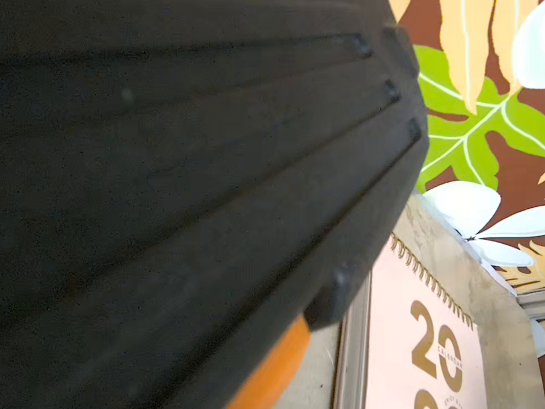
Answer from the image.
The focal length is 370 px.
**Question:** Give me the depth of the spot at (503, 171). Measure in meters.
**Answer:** 0.332 m, roughly.

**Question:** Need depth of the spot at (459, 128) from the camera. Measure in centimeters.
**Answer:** It's 30.6 cm away.

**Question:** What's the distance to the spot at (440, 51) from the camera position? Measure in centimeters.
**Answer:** Maybe 26.0 cm.

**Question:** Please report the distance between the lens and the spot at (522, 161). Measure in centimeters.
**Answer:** The camera is 31.7 cm from the spot at (522, 161).

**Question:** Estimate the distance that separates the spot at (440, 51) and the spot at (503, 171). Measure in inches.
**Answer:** Straight line: 5.7 in.

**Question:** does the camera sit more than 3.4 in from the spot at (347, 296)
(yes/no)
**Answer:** No.

